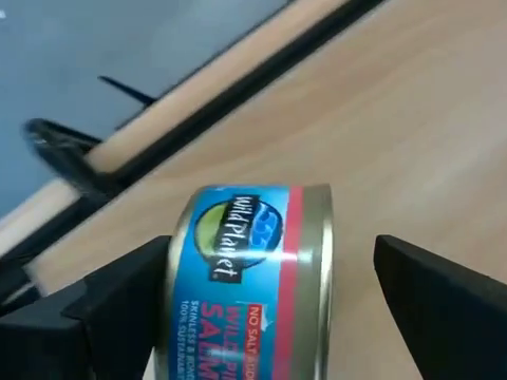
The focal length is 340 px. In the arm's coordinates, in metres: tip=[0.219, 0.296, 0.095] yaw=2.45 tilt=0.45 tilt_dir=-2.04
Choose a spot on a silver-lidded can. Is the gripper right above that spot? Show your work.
Silver-lidded can: pixel (248, 300)
Where the gripper would land: (279, 252)
Gap right in the image ≈ -0.006 m
Gap up in the image ≈ -0.009 m
Image right, in the arm's axes = (cos(yaw), sin(yaw)) = (cos(2.45), sin(2.45)) = (-0.770, 0.638)
Image up, in the arm's axes = (-sin(yaw), cos(yaw)) = (-0.638, -0.770)
Move = gap right × image right + gap up × image up = -0.006 × (-0.770, 0.638) + (-0.009) × (-0.638, -0.770) = (0.010, 0.003) m
Target = tip + move = (0.219, 0.296) + (0.010, 0.003) = (0.229, 0.299) m
Length of the move = √(0.010² + 0.003²) = 0.010 m
Lined up (within 0.02 m)? 0.010 < 0.02, so yes
